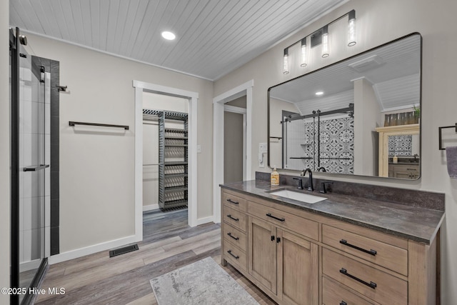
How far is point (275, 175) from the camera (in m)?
2.195
